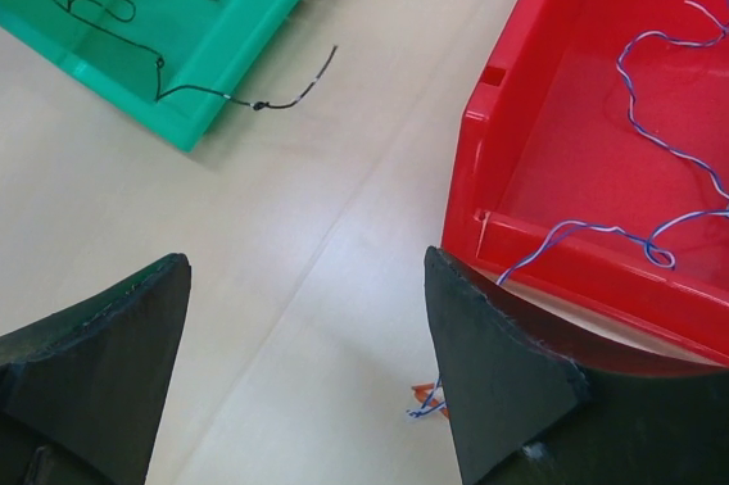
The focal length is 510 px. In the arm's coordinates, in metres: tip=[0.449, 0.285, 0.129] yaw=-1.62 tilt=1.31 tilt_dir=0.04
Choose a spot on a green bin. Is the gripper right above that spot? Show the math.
Green bin: pixel (131, 17)
Spot straight below the gripper: (382, 321)
Error right in the image ≈ -0.167 m
Error up in the image ≈ 0.222 m
Image right, in the arm's axes = (cos(yaw), sin(yaw)) = (cos(-1.62), sin(-1.62)) = (-0.049, -0.999)
Image up, in the arm's axes = (-sin(yaw), cos(yaw)) = (0.999, -0.049)
Move = error right × image right + error up × image up = -0.167 × (-0.049, -0.999) + 0.222 × (0.999, -0.049) = (0.230, 0.156) m
New position = tip + move = (0.449, 0.285) + (0.230, 0.156) = (0.679, 0.441) m
Distance to move = √(0.230² + 0.156²) = 0.278 m
Lined up (within 0.02 m)? 0.278 ≥ 0.02, so no
